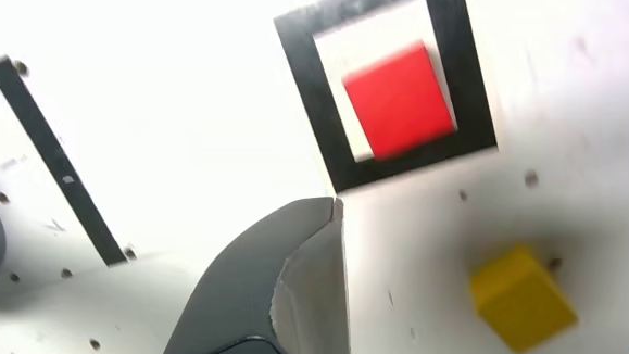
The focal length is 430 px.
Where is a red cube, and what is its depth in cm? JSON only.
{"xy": [399, 100], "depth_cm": 19.9}
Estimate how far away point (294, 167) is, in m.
0.261
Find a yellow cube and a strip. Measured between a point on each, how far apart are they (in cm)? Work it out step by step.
Yellow cube: at (521, 300), depth: about 23.2 cm
Strip: at (53, 160), depth: about 29.0 cm
Difference across the image: about 31.0 cm
Depth difference = 29.0 - 23.2 = 5.8 cm
Distance = sqrt(difference across the image^2 + depth difference^2) = sqrt(31.0^2 + 5.8^2) = 31.5 cm
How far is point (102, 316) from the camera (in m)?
0.341
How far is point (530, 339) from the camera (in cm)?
24.0
